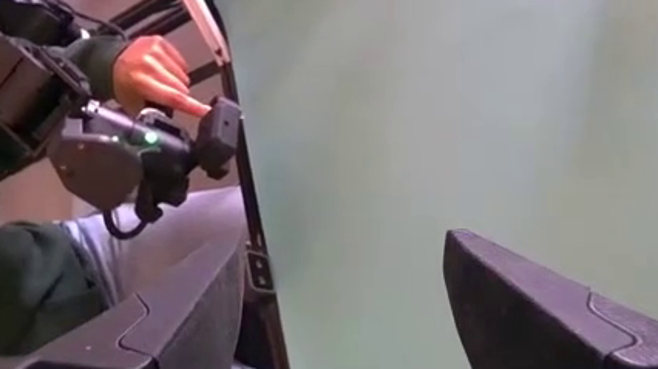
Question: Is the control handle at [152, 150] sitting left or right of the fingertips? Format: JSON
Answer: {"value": "left"}

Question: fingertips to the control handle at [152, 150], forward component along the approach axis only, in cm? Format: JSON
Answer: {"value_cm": 28.8}

